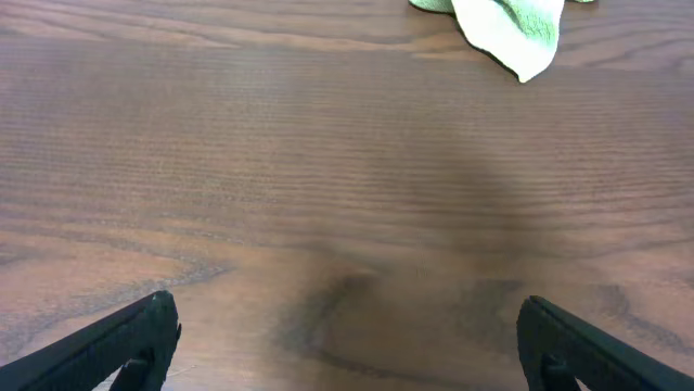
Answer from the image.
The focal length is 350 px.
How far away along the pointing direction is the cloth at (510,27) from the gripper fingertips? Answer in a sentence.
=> For the fingertips to be even with the cloth at (510,27), the arm must advance 9.4 in.
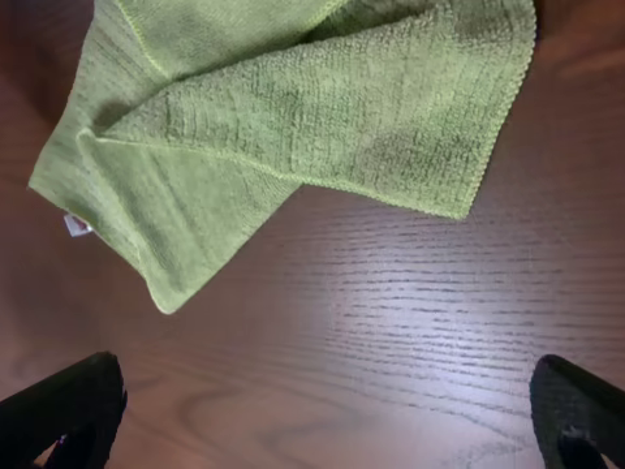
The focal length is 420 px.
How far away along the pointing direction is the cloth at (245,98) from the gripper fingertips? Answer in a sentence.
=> For the fingertips to be even with the cloth at (245,98), the arm must advance 5.9 in.
